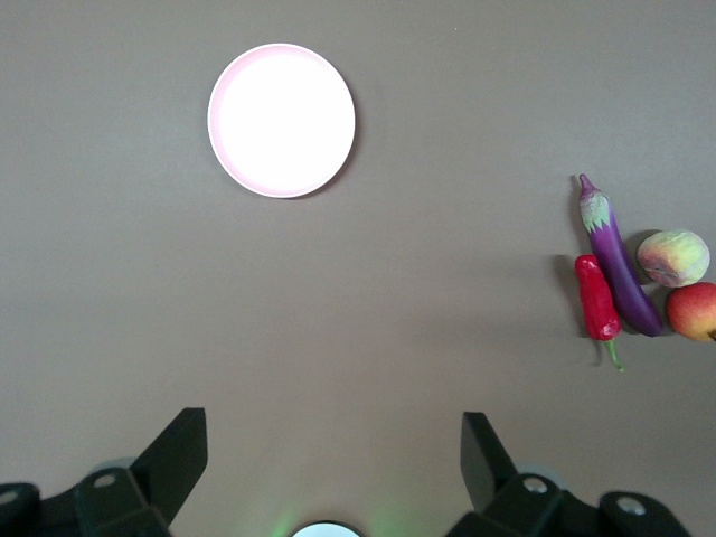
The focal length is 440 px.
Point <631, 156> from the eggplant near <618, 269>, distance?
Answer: Around 15.7 centimetres, point to point.
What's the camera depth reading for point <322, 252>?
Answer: Approximately 62.6 centimetres.
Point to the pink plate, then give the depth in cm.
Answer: <282, 121>, 59.0 centimetres
